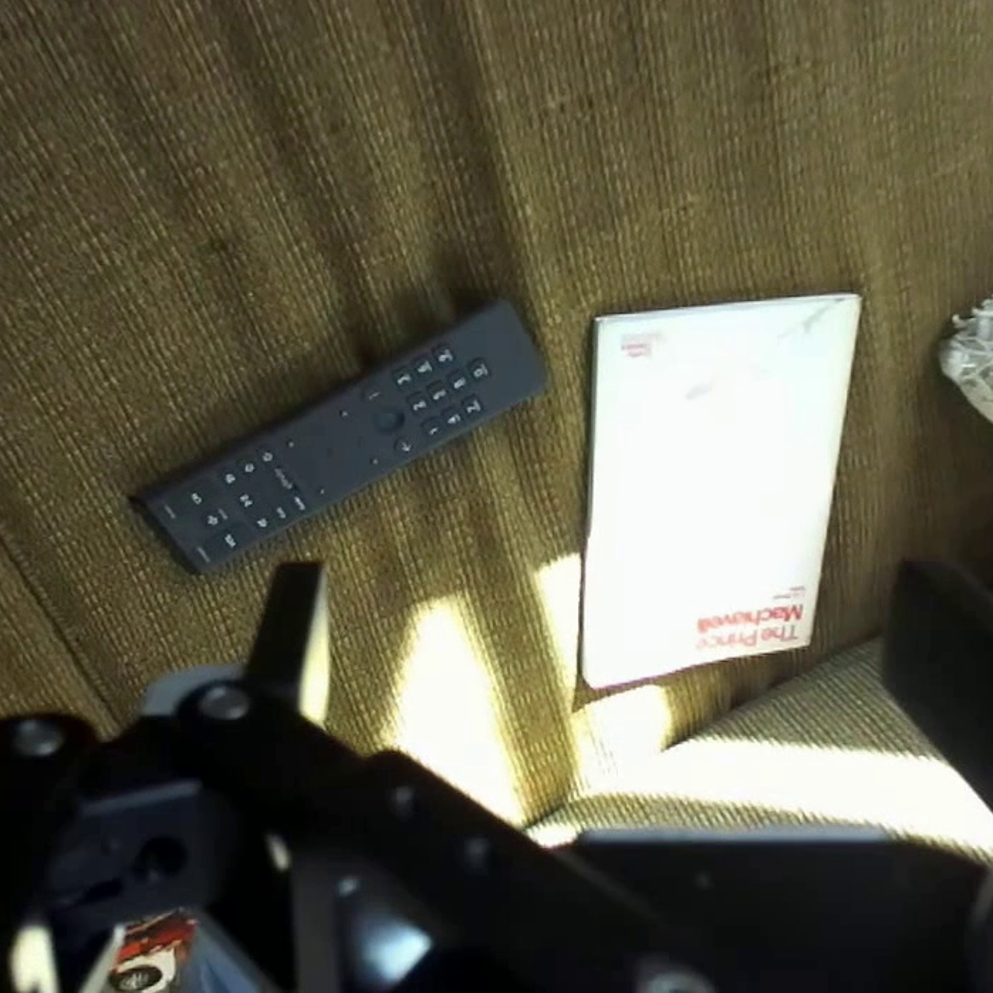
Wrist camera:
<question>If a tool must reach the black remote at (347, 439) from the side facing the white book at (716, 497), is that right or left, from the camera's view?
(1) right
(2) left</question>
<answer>1</answer>
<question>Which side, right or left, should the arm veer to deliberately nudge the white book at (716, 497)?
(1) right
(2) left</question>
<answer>1</answer>
